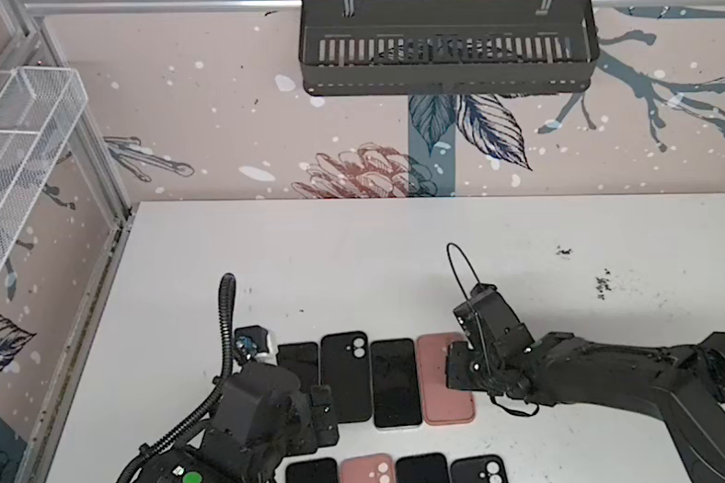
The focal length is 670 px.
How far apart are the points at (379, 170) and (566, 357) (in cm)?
65.4
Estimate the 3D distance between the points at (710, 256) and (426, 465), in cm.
64.1
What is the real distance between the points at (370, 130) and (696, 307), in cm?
62.7
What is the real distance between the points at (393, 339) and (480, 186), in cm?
38.5
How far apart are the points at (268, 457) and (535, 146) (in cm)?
79.5
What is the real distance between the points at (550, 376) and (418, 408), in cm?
30.3
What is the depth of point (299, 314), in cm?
109.4
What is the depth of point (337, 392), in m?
0.987
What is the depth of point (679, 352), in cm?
58.9
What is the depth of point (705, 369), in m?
0.585
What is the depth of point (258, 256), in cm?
117.9
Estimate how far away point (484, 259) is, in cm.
117.0
